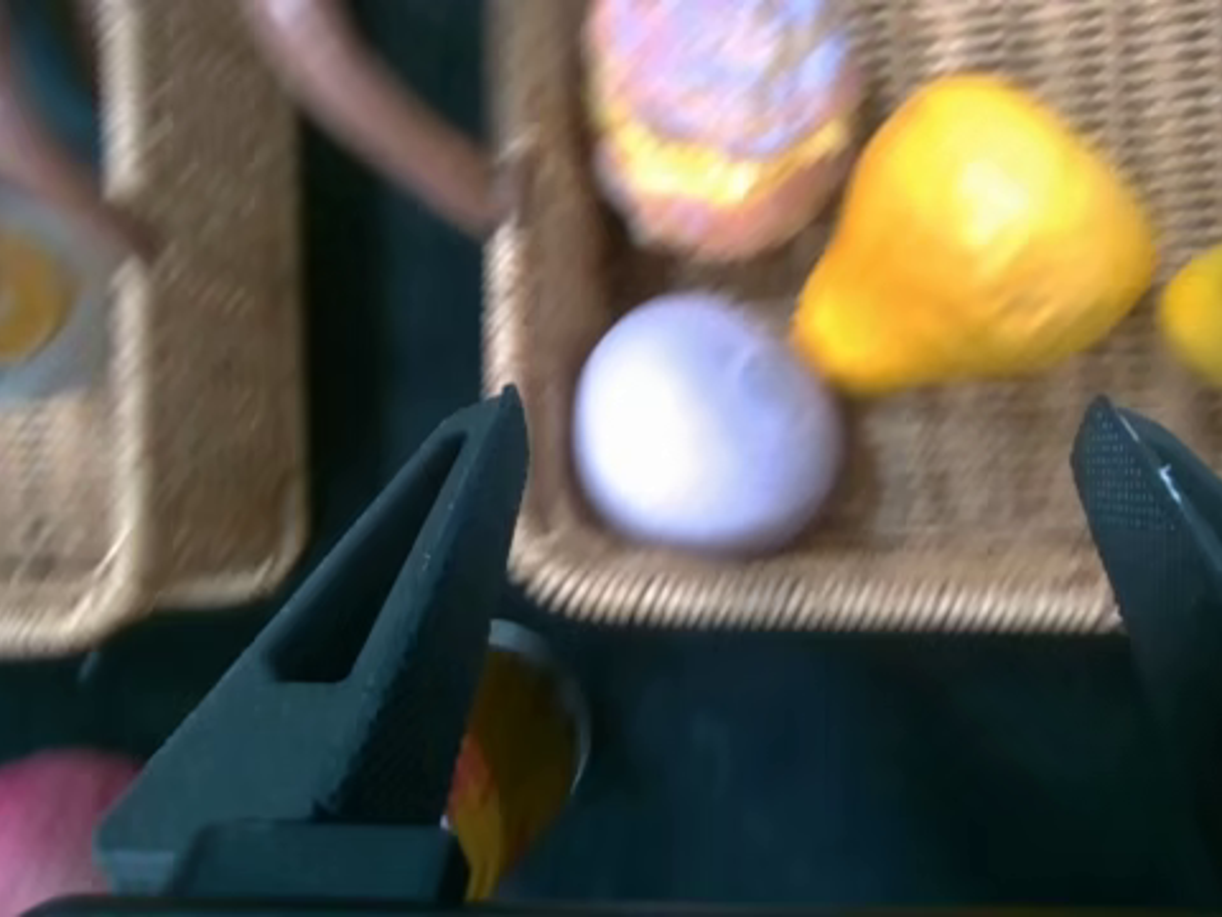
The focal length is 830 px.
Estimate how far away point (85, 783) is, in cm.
23.5
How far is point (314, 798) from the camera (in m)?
0.068
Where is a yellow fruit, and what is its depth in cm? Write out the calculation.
Pixel: (983, 271)
Edge pixels: (840, 382), (1081, 141)
Size in the image = √((1081 - 840)² + (382 - 141)²) = 341 px
Actual size ≈ 7.8 cm
Distance from the camera = focal length · actual size / size in the image = 830 · 7.8 / 341 = 19.0 cm
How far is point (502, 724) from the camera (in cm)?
20.4
